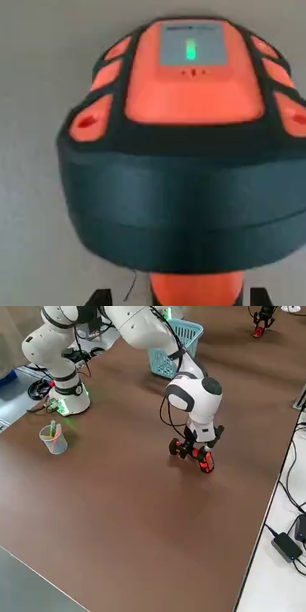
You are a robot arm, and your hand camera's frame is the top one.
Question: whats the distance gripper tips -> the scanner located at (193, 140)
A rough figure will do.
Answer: roughly 4 inches

